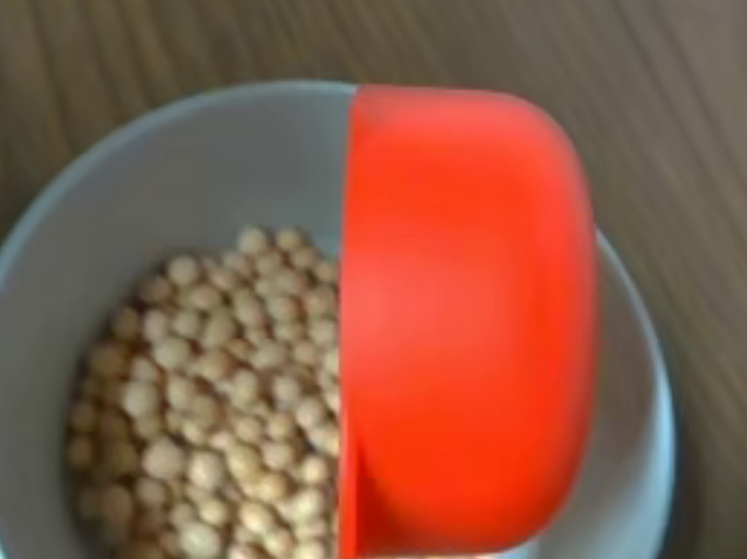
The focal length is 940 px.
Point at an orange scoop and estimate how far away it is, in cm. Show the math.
Pixel: (467, 218)
Edges: (341, 397), (590, 400)
Apparent size = sqrt((590 - 341)**2 + (400 - 397)**2) = 249 px
Physical size ~ 2.7 cm
Depth = focal length * physical size / apparent size = 940 * 2.7 / 249 = 10.2 cm
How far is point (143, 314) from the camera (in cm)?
19.3
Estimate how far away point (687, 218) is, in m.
0.277
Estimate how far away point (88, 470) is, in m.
0.181
